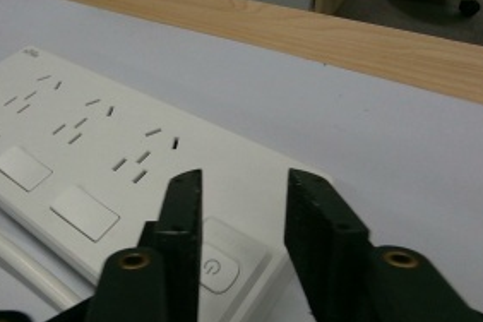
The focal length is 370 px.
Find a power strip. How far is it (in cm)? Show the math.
Location: (65, 144)
Edges: (61, 255), (181, 112)
Size in the image = √((181 - 61)² + (255 - 112)²) = 187 px
Real size ≈ 8.5 cm
Depth = focal length · real size / size in the image = 370 · 8.5 / 187 = 16.8 cm
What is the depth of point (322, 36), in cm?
29.5
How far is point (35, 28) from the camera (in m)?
0.31
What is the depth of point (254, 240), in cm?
13.3
